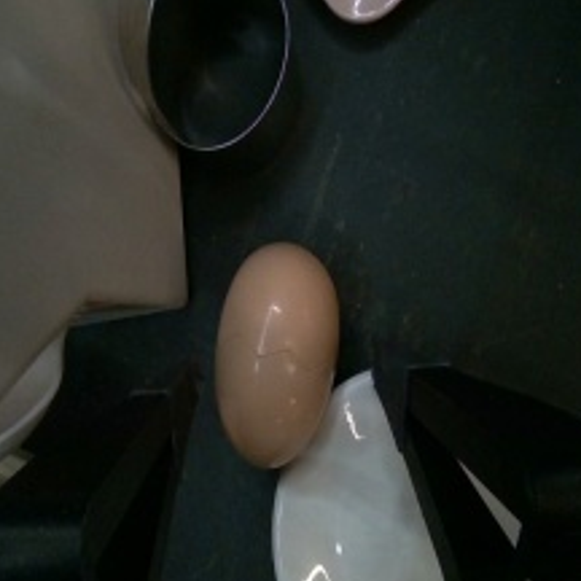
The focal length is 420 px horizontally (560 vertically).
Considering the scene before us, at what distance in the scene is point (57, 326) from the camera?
0.375 ft

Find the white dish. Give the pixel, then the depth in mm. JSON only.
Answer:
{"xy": [385, 533], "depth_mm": 164}

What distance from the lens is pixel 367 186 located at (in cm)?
19.1

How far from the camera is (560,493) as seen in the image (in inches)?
2.86

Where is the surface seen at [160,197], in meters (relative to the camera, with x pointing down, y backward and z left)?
(-0.029, -0.172, 0.054)

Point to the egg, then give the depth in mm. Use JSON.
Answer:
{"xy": [275, 356], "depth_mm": 147}

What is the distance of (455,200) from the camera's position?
0.599 feet

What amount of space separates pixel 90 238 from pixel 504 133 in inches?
6.48

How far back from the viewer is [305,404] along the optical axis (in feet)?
0.485

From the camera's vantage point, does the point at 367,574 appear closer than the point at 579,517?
No

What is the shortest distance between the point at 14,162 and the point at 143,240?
0.189 feet

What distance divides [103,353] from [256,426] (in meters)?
0.102

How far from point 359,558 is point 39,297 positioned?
0.134m

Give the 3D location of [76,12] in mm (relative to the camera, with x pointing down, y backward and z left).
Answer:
(-66, -130, 67)

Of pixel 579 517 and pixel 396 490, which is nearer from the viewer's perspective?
pixel 579 517

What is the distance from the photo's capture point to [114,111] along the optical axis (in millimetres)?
146

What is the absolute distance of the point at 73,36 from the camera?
128 mm

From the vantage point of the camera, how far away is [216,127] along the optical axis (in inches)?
8.14
